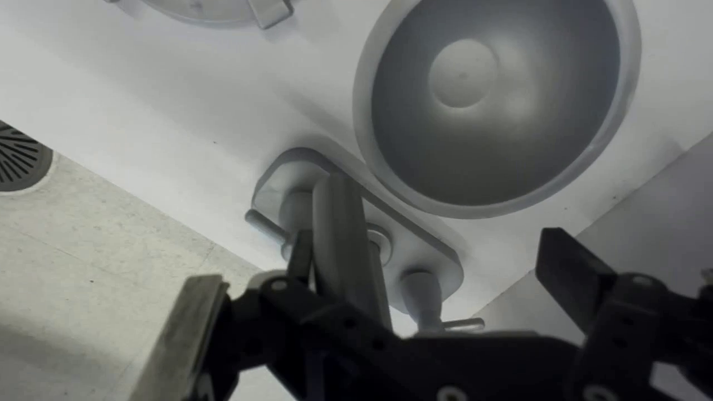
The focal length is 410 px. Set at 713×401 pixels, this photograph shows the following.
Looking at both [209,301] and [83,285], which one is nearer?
[209,301]

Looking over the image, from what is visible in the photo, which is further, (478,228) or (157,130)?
(478,228)

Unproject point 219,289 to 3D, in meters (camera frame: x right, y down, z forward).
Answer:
(-0.037, 0.024, 0.109)

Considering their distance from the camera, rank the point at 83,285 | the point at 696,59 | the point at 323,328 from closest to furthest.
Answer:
the point at 323,328 → the point at 696,59 → the point at 83,285

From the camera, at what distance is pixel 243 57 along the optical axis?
0.23 metres

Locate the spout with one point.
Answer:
(344, 240)

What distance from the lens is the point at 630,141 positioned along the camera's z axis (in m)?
0.26

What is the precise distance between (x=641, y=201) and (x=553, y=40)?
0.12 meters

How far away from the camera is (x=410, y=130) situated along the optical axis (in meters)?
0.25

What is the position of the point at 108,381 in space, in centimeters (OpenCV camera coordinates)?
(-74.3, 53.9, 122.4)

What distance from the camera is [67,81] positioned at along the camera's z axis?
0.23m

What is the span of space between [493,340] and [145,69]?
0.23 m

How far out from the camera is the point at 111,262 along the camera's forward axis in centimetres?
100.3

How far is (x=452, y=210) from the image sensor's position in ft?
0.87

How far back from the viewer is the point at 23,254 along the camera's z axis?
3.220ft

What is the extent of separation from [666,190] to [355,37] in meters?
0.21

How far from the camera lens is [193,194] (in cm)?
26.7

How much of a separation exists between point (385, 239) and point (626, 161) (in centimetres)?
16.2
